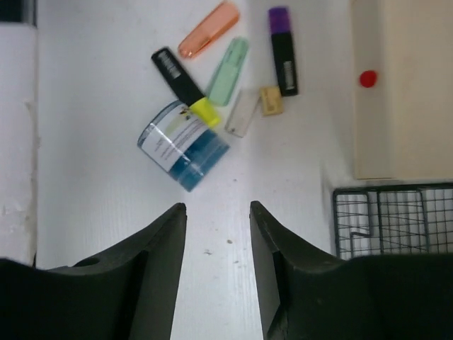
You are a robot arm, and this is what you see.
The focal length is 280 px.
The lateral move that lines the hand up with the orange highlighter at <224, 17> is 0.2 centimeters right.
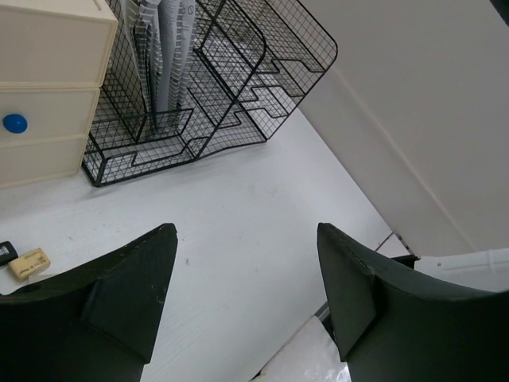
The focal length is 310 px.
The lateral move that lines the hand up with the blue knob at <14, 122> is 22.7 centimeters left.
